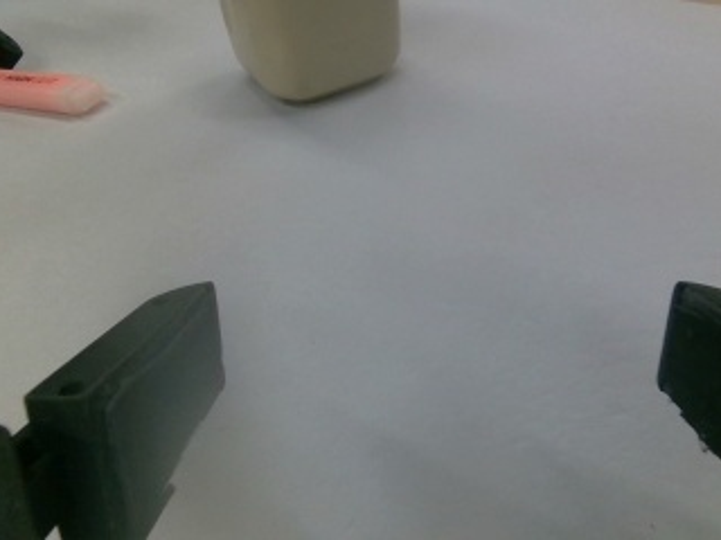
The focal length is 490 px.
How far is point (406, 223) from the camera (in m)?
0.190
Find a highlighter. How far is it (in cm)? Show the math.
Pixel: (52, 93)
Endpoints: (9, 107), (14, 69)
Apparent size = sqrt((14 - 9)^2 + (107 - 69)^2) = 38 px
Actual size: about 2.2 cm
Depth = focal length * actual size / apparent size = 490 * 2.2 / 38 = 28.4 cm
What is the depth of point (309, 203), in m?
0.203
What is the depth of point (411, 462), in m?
0.126
